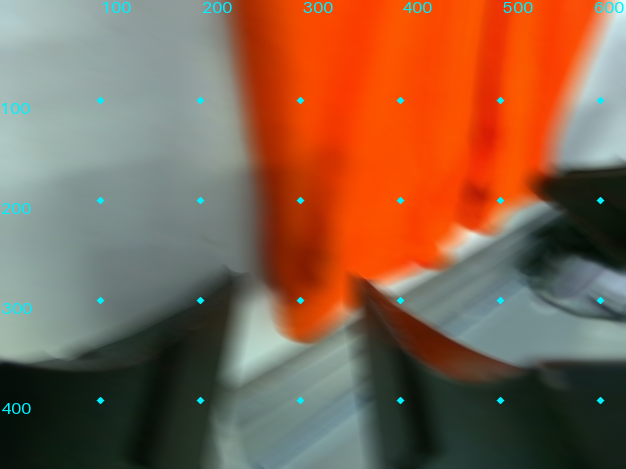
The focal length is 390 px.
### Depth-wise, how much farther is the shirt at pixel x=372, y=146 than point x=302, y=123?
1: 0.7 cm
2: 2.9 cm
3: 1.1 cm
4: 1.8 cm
2

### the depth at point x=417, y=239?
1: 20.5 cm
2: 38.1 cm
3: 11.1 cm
1

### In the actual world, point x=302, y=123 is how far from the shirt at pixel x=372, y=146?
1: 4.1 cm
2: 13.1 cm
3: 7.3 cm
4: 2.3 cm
1

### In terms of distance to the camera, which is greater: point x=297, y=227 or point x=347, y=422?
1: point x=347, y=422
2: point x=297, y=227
1

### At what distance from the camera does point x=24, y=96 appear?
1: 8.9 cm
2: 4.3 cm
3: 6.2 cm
1

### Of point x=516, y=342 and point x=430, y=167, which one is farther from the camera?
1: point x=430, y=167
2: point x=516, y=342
2

